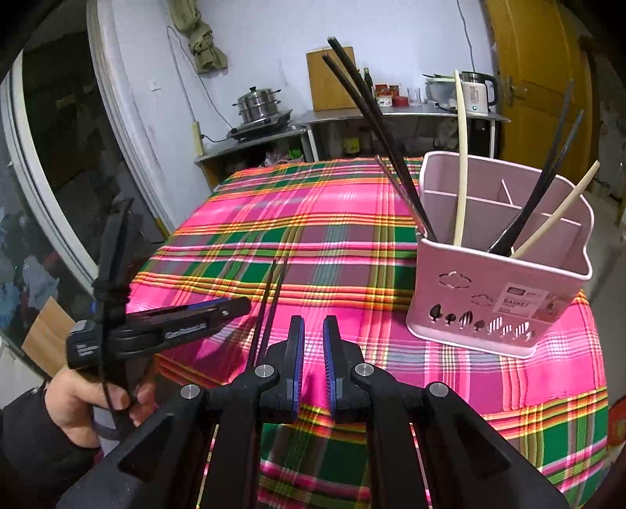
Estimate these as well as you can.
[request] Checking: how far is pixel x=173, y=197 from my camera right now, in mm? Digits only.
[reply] 1212
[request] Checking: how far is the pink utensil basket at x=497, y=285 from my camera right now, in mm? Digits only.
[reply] 125
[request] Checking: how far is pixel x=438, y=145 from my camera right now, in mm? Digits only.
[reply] 1223
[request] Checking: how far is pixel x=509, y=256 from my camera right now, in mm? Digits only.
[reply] 124
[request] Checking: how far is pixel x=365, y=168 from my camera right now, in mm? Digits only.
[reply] 501
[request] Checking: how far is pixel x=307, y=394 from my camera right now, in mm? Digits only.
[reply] 186
